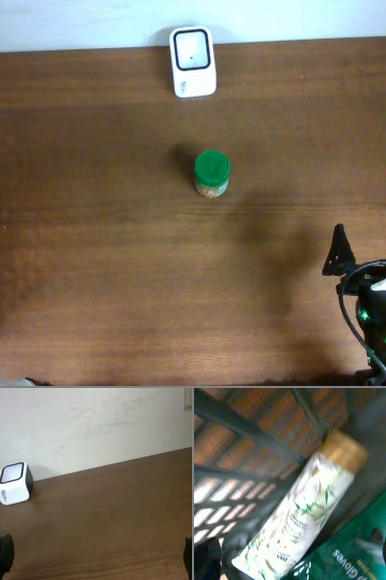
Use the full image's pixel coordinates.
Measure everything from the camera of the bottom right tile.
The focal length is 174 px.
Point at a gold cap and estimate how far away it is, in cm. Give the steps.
Location: (344, 450)
Edges: (326, 440), (364, 463)
Span in the image = √((364 - 326)² + (463 - 440)²) = 44 px
True span ≈ 4.4 cm
Distance from the camera = focal length × true span / span in the image = 174 × 4.4 / 44 = 17.4 cm
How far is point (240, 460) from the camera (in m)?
0.118
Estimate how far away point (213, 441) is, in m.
0.088
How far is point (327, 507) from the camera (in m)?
0.175
